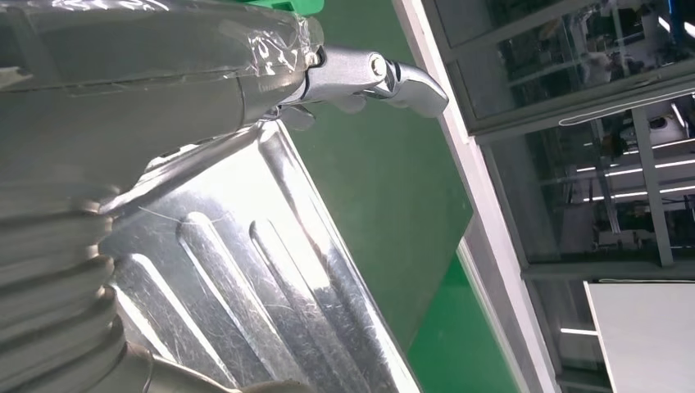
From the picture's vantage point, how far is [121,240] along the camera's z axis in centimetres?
19.1

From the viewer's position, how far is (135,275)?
19.5cm

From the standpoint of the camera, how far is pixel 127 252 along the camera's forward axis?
0.633 ft

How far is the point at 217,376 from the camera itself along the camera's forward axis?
22.3 centimetres
